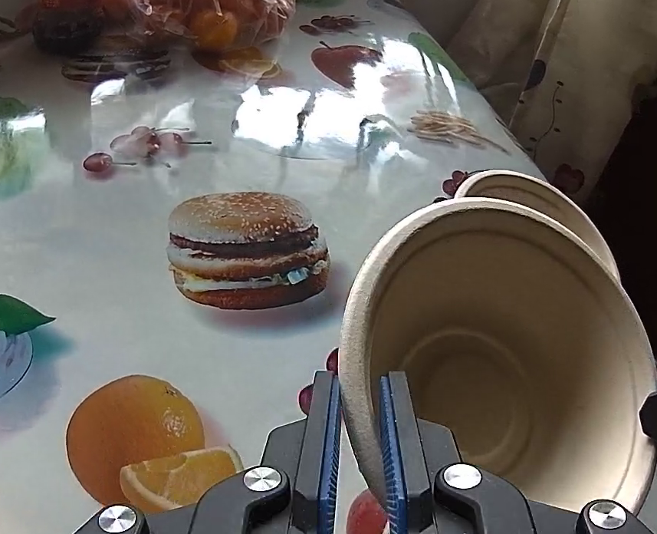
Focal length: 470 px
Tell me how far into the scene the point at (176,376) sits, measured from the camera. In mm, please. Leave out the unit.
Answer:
214
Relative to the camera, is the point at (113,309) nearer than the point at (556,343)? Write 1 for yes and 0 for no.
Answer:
0
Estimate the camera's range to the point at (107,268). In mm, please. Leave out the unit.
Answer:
234
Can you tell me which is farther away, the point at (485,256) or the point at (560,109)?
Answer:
point at (560,109)
